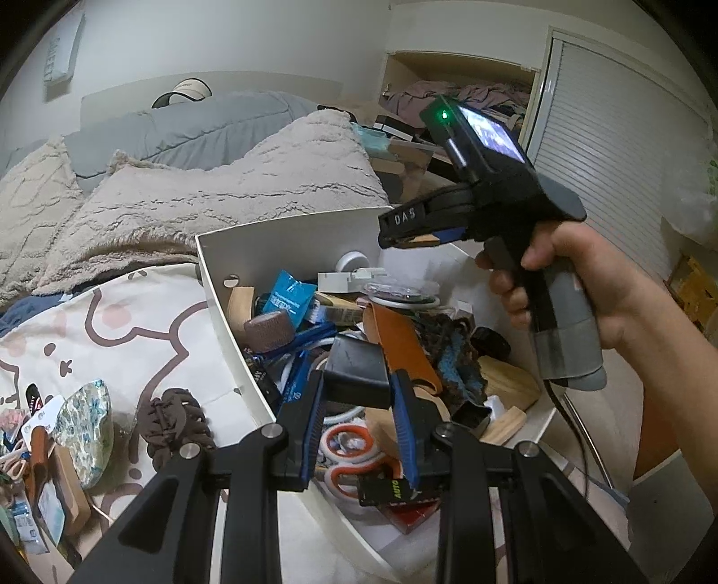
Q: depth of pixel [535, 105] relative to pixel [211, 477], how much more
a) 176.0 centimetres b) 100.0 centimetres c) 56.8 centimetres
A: c) 56.8 centimetres
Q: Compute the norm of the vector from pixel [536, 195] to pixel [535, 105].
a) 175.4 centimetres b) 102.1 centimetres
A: b) 102.1 centimetres
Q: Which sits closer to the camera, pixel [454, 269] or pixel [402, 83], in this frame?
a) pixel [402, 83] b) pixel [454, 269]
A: b) pixel [454, 269]
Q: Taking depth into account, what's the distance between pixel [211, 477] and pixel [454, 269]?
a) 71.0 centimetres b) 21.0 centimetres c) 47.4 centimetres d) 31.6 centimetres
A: d) 31.6 centimetres
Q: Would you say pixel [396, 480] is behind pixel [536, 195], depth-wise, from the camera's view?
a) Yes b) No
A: a) Yes
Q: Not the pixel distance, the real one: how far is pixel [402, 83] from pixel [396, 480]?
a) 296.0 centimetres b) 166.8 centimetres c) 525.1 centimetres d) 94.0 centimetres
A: b) 166.8 centimetres
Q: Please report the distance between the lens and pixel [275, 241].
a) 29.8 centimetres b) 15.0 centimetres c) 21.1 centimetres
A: a) 29.8 centimetres
